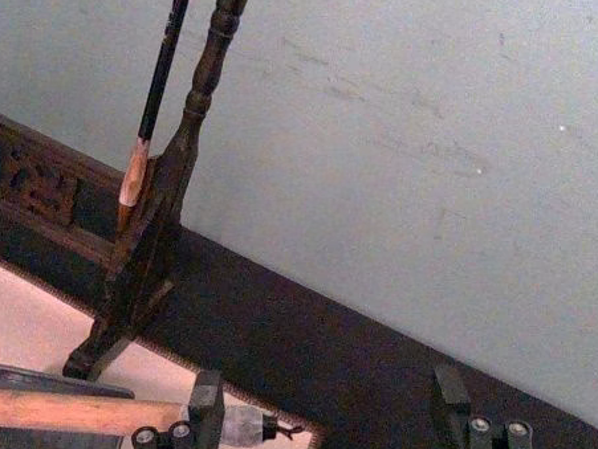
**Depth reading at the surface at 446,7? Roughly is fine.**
~360 mm

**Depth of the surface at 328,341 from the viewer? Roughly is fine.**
~406 mm

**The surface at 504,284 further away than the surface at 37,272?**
yes

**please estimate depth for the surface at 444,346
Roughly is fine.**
~449 mm

